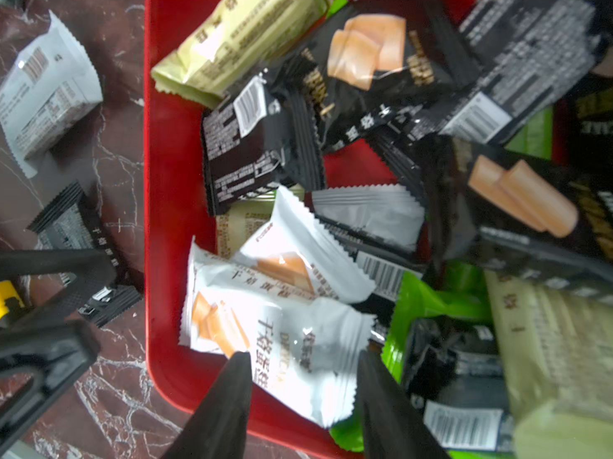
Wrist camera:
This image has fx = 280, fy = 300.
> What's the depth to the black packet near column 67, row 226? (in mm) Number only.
188
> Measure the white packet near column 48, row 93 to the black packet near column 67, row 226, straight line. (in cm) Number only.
8.0
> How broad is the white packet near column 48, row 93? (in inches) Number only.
2.0
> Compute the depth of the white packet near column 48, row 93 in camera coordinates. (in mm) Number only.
176
